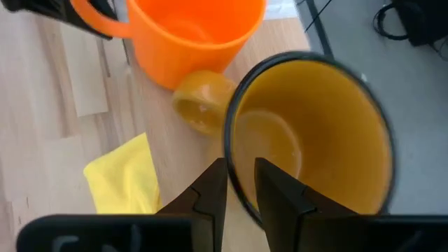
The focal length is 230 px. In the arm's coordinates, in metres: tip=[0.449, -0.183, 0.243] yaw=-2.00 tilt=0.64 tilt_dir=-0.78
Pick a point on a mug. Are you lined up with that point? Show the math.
Mug: pixel (299, 117)
Going straight down, the gripper lands at: (188, 177)
Error right in the picture ≈ 0.065 m
Error up in the picture ≈ 0.042 m
Picture right, in the arm's axes = (cos(yaw), sin(yaw)) = (cos(-2.00), sin(-2.00)) = (-0.416, -0.909)
Picture up, in the arm's axes = (-sin(yaw), cos(yaw)) = (0.909, -0.416)
Move = error right * picture right + error up * picture up = 0.065 * (-0.416, -0.909) + 0.042 * (0.909, -0.416) = (0.011, -0.077) m
Goal = tip + move = (0.449, -0.183) + (0.011, -0.077) = (0.460, -0.260) m
Distance to move = sqrt(0.011^2 + (-0.077)^2) = 0.078 m
Lined up (within 0.02 m)? 0.078 >= 0.02, so no
